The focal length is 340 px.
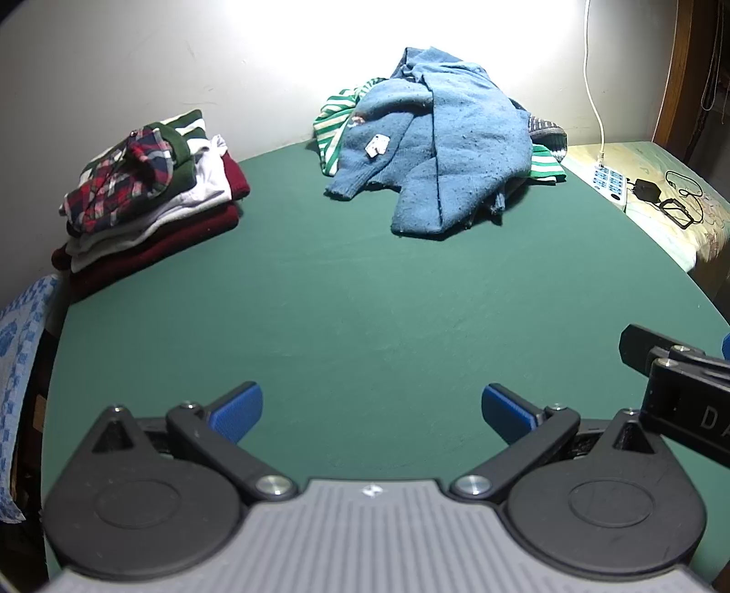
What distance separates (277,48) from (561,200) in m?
0.49

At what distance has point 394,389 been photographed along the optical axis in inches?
9.69

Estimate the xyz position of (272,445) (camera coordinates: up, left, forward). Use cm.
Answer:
(-10.4, 7.5, 22.2)

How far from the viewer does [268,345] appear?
0.917 ft

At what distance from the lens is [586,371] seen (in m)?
0.24

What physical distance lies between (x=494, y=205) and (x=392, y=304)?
170mm

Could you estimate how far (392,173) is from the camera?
1.338ft

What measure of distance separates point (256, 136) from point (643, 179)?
3.102 ft

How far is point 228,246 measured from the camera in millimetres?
374

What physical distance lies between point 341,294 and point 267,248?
11.6 cm

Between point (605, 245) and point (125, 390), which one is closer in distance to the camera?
point (125, 390)

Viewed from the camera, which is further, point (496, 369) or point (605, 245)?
point (605, 245)

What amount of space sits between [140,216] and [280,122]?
0.30 metres

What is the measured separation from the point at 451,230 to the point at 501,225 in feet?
0.20

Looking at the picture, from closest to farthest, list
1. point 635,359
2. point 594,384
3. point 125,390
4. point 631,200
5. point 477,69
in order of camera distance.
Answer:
point 635,359, point 594,384, point 125,390, point 477,69, point 631,200

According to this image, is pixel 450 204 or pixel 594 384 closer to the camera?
pixel 594 384

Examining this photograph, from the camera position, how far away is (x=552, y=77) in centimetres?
60.5

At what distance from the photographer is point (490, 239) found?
343 mm

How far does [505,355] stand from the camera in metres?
0.26

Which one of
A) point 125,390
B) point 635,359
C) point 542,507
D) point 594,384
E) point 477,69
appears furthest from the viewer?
point 477,69

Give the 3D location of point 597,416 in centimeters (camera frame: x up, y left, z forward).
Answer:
(-8.8, -17.1, 21.0)

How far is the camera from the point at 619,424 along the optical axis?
75 millimetres

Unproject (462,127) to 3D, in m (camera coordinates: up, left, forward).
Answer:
(0.212, -0.105, 0.363)
